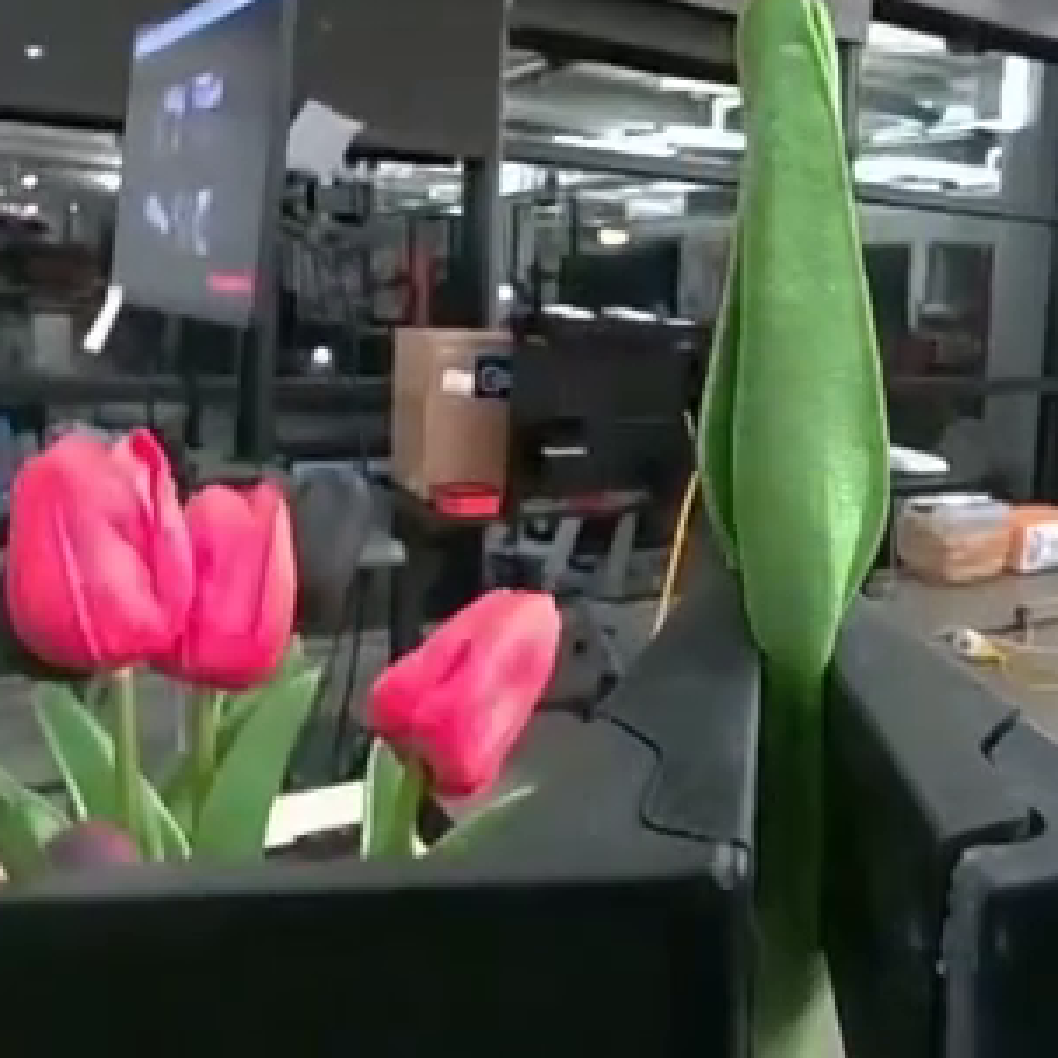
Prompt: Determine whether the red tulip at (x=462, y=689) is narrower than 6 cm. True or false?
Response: True.

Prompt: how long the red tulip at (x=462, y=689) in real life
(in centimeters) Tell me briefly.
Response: In real life, the red tulip at (x=462, y=689) is about 4.4 cm long.

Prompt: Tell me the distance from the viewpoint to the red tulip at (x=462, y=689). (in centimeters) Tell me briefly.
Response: The range from the camera to the red tulip at (x=462, y=689) is 22.7 cm.

